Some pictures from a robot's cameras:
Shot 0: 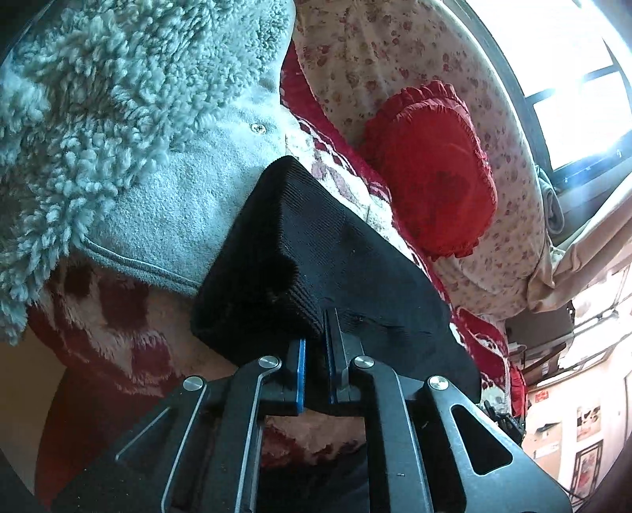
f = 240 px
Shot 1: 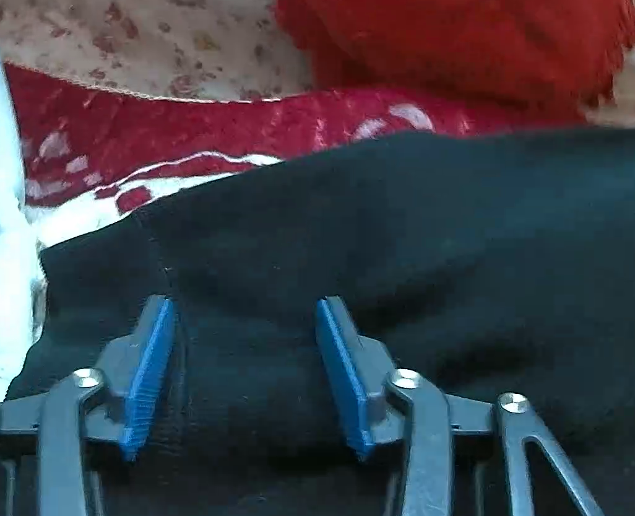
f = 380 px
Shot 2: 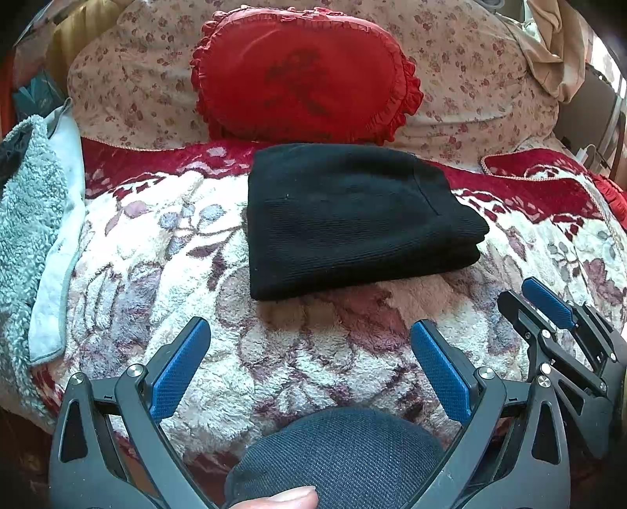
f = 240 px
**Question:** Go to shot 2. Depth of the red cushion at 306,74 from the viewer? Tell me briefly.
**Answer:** Approximately 0.312 m.

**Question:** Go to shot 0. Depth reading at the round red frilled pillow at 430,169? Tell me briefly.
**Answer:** The depth is 0.425 m.

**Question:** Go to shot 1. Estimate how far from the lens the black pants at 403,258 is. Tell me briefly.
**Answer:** Depth: 0.127 m.

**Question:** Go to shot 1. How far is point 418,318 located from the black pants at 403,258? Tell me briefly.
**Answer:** Roughly 0.021 m in a straight line.

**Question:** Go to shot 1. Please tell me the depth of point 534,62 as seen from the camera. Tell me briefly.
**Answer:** Maybe 0.253 m.

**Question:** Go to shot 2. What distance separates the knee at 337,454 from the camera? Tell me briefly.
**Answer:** It's 0.087 m away.

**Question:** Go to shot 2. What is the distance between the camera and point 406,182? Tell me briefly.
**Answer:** About 0.216 m from the camera.

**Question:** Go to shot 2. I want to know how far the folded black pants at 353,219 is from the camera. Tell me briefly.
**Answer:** It's roughly 0.171 m from the lens.

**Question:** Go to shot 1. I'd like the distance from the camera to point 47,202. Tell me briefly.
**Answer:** It's 0.194 m away.

